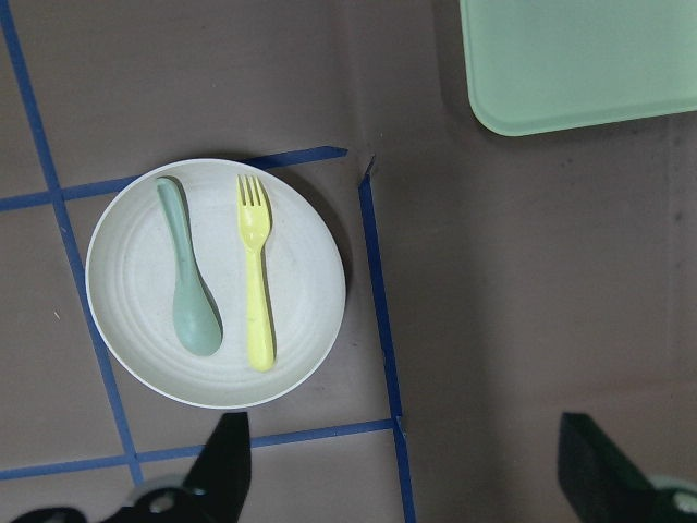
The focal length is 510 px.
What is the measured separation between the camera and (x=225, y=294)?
0.423 metres

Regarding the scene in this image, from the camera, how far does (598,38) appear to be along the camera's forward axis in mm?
375

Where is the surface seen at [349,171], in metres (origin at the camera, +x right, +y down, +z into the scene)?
(-0.007, -0.070, 0.401)

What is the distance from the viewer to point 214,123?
0.390 metres

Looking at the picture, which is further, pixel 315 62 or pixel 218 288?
pixel 218 288

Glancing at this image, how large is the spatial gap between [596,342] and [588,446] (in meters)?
0.359

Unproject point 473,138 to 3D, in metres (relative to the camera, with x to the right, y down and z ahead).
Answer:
(0.089, -0.094, 0.394)

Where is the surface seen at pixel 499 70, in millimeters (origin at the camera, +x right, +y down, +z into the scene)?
(106, -142, 380)

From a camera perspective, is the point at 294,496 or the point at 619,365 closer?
the point at 619,365

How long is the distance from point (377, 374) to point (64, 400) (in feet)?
0.912

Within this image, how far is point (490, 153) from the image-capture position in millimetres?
397

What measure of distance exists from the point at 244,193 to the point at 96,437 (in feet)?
0.880

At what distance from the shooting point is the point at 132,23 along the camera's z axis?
36.8cm

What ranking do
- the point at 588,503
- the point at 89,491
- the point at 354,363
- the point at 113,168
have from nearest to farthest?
the point at 588,503
the point at 113,168
the point at 354,363
the point at 89,491

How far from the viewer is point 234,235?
40.9 cm

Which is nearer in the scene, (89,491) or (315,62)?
(315,62)

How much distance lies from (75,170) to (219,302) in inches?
5.97

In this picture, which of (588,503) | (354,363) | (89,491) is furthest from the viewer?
(89,491)

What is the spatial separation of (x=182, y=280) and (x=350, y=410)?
0.184 meters

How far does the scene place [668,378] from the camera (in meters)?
0.450

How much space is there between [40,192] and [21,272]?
7.2cm

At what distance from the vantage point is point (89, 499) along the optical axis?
18.75 inches

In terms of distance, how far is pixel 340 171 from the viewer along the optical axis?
0.401 m
